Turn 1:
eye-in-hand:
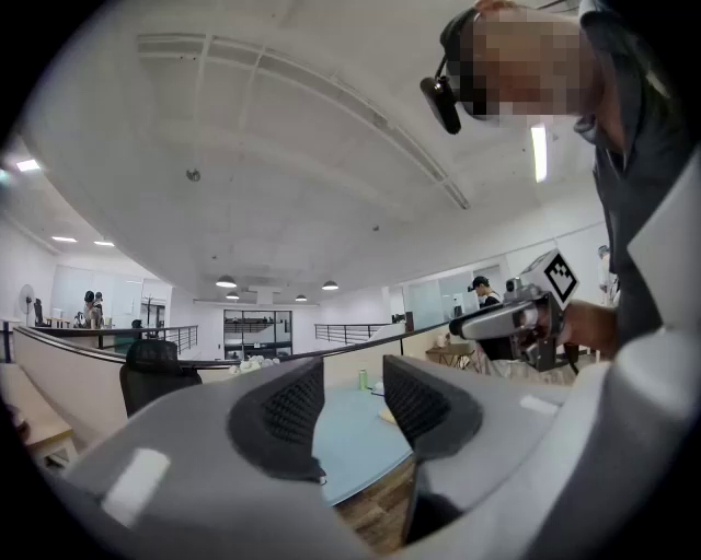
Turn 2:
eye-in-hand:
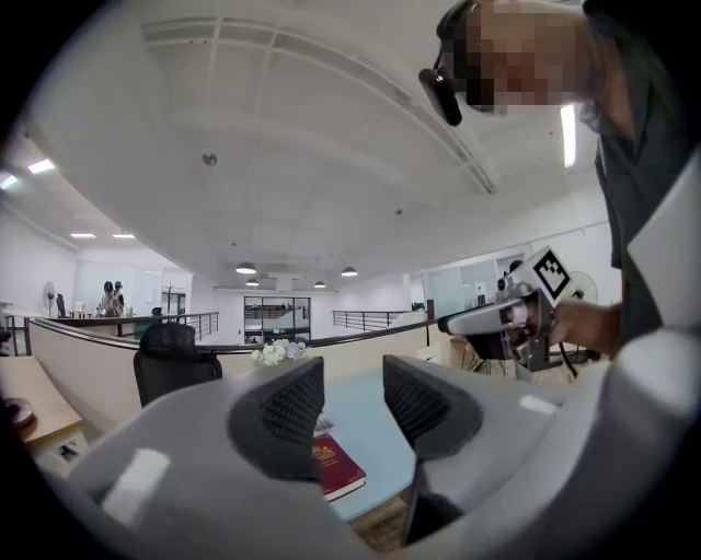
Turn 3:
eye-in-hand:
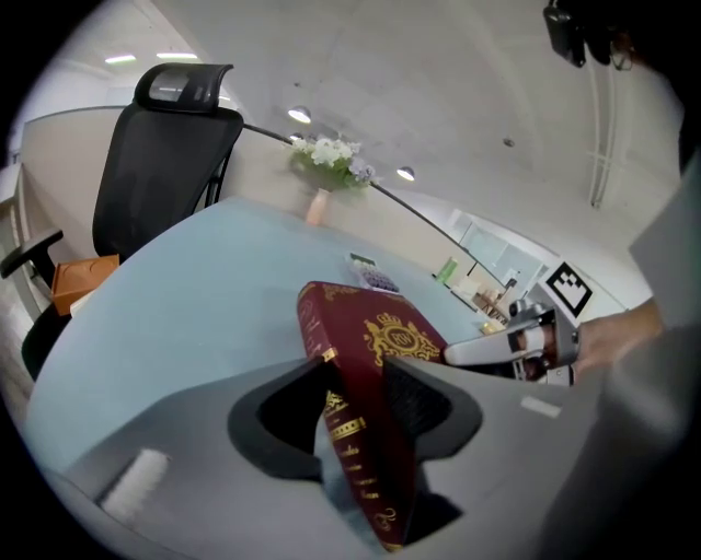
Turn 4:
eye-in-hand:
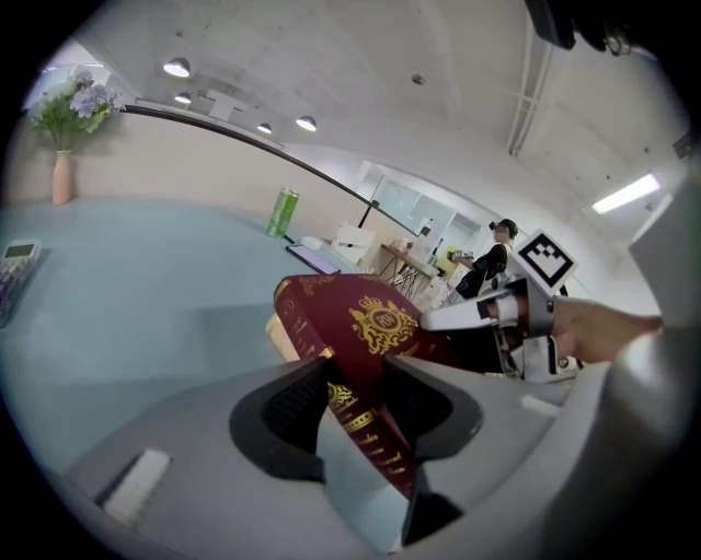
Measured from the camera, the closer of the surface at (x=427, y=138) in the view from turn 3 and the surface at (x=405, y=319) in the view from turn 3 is the surface at (x=405, y=319) in the view from turn 3.
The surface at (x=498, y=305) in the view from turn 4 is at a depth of 13 cm.
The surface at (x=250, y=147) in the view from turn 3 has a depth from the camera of 42 cm.
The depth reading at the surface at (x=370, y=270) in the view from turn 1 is 516 cm.
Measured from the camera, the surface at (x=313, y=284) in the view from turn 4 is 15 cm away.
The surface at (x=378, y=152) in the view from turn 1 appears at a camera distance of 217 cm.
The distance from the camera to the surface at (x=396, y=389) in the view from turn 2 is 9 cm.
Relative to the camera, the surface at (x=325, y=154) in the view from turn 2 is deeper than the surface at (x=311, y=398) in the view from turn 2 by 216 cm.
